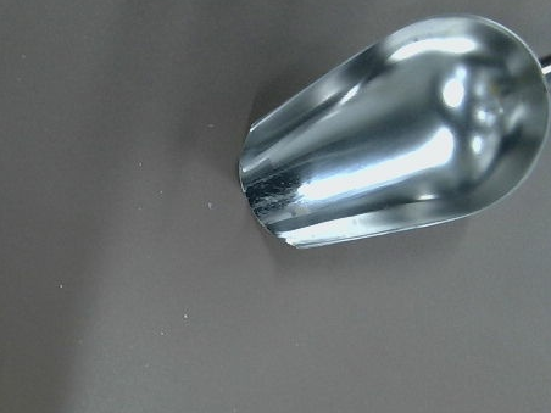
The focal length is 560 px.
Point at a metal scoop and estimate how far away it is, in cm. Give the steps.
Location: (399, 130)
Opposite edges: (370, 45), (465, 215)
Apparent size = √((465 − 370)² + (215 − 45)²) = 195 px
Physical size ≈ 9.7 cm
Depth = focal length × physical size / apparent size = 560 × 9.7 / 195 = 27.9 cm
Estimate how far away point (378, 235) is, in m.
0.308
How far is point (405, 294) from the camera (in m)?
0.312
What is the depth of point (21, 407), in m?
0.312
